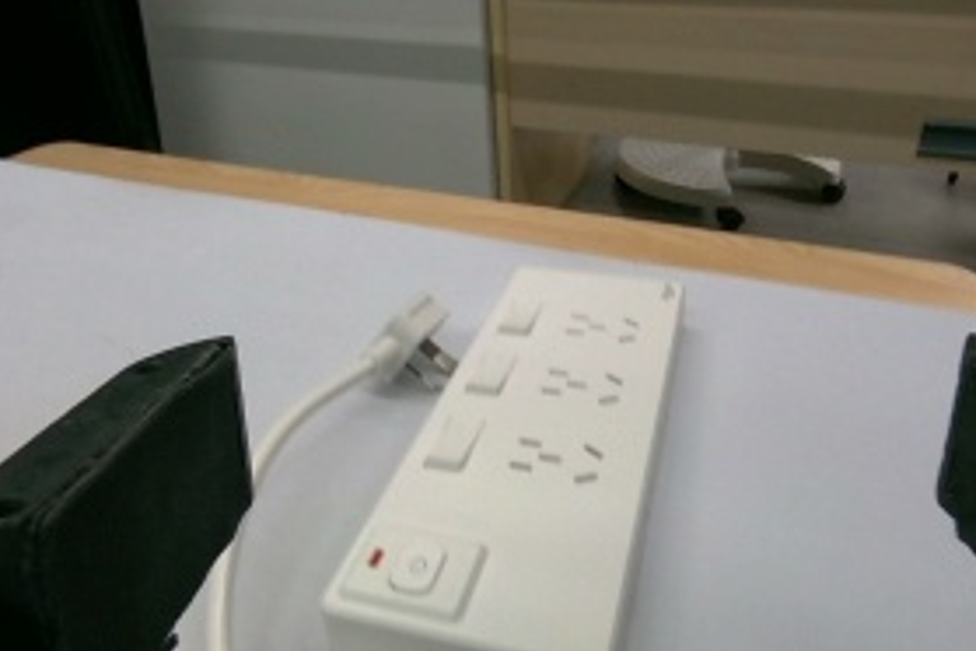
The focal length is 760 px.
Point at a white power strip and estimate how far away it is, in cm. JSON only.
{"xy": [481, 589], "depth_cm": 22.2}
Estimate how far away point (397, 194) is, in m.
0.591
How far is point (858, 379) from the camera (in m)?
0.342
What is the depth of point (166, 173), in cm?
64.9
